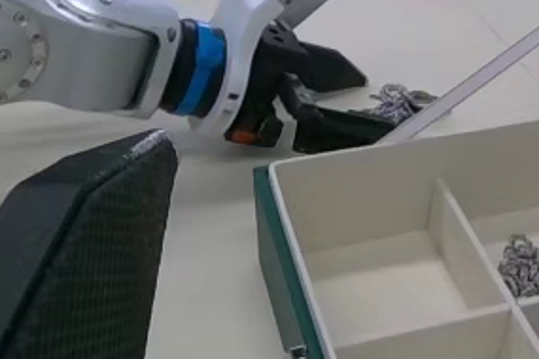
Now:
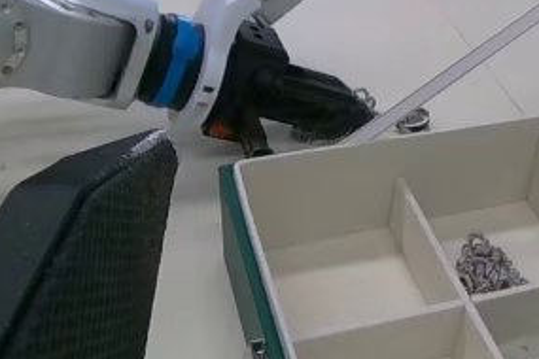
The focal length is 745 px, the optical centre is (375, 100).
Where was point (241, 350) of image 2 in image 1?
[279, 357]
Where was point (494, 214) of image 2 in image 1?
[536, 215]
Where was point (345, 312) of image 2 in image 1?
[385, 317]
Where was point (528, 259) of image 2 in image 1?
out of view
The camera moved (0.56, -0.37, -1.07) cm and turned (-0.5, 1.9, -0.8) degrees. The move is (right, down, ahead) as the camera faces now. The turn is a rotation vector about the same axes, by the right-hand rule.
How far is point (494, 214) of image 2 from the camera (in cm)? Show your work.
Match in image 1: (536, 215)
Lens distortion: small
Corrected for the turn = (536, 215) rotated by (0.5, -1.9, 0.8) degrees = (509, 210)
Shift in x = 509 - 494 = 15 px
Pixels from centre = 509 - 375 = 134 px
Depth = (focal length * move right - pixels from centre * move ahead) / shift = (745 * 0.56 - 134 * (-1.07)) / 15 = (417.2 - (-143.38)) / 15 = 560.58 / 15 = 37.4 cm
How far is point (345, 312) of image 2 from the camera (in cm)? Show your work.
Match in image 1: (385, 317)
Lens distortion: small
Corrected for the turn = (385, 317) rotated by (0.5, -1.9, 0.8) degrees = (357, 310)
Shift in x = 357 - 345 = 12 px
Pixels from centre = 357 - 375 = -18 px
Depth = (focal length * move right - pixels from centre * move ahead) / shift = (745 * 0.56 - (-18) * (-1.07)) / 12 = (417.2 - 19.26) / 12 = 397.94 / 12 = 33.2 cm
